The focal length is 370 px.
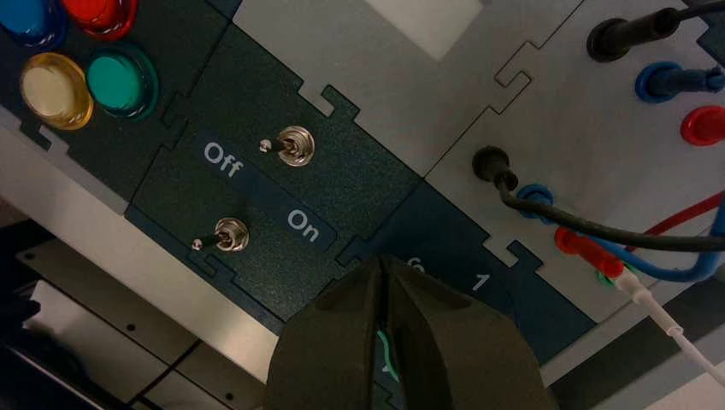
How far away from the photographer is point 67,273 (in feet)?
1.397

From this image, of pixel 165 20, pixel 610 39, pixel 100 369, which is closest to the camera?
pixel 610 39

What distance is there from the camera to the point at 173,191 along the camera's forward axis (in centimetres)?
16.7

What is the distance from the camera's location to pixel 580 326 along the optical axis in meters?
0.154

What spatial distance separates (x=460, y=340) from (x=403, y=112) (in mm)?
97

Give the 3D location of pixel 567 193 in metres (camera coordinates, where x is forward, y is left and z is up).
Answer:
(0.138, -0.079, 0.005)

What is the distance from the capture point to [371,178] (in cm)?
14.9

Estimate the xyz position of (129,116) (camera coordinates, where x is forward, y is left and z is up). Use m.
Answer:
(0.155, 0.099, 0.038)

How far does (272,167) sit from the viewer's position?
0.509 ft

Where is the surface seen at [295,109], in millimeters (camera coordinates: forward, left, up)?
(146, 26, 39)

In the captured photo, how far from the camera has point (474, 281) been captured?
0.511ft

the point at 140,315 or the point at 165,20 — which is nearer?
the point at 165,20

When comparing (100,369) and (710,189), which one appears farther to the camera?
(100,369)

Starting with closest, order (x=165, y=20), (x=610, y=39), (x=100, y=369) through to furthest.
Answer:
(x=610, y=39) < (x=165, y=20) < (x=100, y=369)

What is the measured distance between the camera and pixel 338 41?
0.446 feet

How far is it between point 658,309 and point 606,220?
35 mm

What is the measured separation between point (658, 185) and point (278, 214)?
14.9 cm

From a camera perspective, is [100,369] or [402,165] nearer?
[402,165]

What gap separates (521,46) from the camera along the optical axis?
12.7cm

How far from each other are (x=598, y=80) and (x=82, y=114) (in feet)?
0.685

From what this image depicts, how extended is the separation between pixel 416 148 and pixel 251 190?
0.074m

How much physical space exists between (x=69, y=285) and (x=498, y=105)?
49.6 centimetres

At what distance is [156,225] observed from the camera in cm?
17.4
